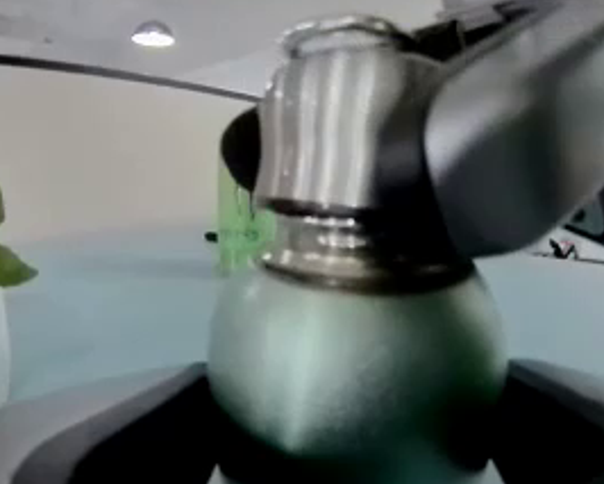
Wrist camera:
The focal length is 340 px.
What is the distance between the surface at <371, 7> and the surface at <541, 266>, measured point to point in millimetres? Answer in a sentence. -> Going straight from the surface at <371, 7> to the surface at <541, 266> covers 3836 mm.
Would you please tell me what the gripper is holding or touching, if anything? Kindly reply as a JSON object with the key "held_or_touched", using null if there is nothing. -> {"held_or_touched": "rounded pale green object with a shiny metal top"}
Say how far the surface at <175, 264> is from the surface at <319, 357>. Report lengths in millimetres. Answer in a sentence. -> A string stretched from the surface at <175, 264> to the surface at <319, 357> would measure 332 mm.
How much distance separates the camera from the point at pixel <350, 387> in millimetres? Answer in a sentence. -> The point at pixel <350, 387> has a depth from the camera of 74 mm.
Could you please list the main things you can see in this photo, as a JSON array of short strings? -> ["rounded pale green object with a shiny metal top", "dark and grey part at the upper right", "light green item in the background", "ceiling light", "green leaf at the left edge", "pale blue surface", "gripper fingers"]
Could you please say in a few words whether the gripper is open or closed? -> Partly open, around an object
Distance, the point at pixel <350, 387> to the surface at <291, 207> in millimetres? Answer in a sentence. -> distance from the point at pixel <350, 387> to the surface at <291, 207> is roughly 43 mm
